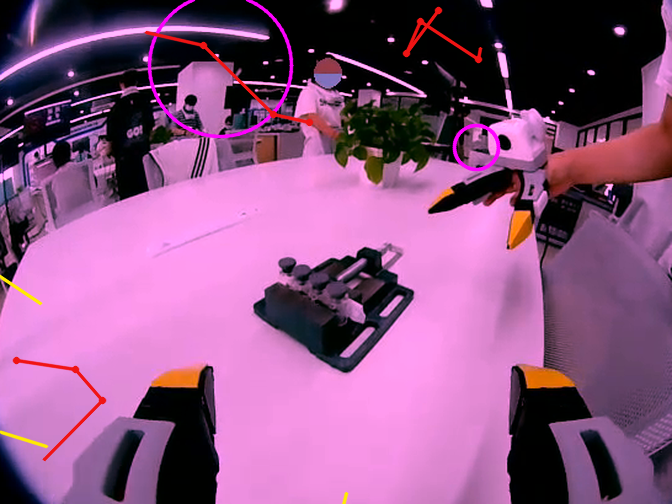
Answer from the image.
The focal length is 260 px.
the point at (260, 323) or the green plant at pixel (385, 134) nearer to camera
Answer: point at (260, 323)
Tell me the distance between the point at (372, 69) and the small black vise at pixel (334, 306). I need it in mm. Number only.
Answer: 6182
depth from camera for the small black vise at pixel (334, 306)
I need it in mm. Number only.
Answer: 234
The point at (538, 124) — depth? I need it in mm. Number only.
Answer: 226
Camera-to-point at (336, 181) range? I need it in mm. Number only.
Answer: 895
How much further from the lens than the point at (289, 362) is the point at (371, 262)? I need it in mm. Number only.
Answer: 99
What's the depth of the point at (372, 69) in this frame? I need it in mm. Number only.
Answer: 4757
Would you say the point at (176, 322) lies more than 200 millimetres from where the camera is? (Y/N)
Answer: Y
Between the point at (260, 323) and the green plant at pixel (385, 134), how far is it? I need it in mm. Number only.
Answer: 676
